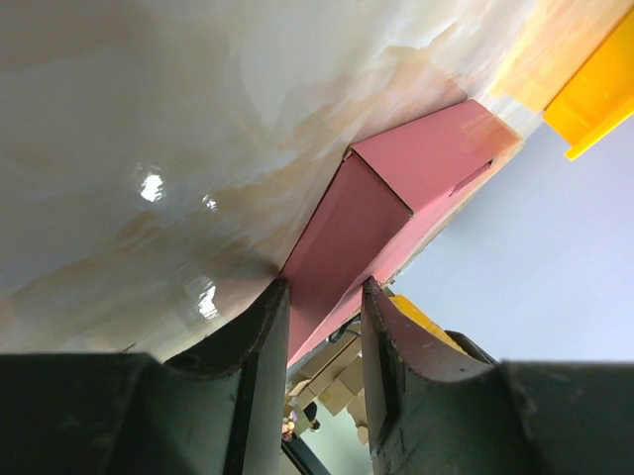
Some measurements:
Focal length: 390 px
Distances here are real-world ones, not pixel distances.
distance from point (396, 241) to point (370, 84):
5.1 cm
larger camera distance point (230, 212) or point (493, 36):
point (493, 36)
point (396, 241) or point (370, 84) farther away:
point (396, 241)
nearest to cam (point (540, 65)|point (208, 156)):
point (208, 156)
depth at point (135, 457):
3.3 cm
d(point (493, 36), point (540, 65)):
11.9 cm
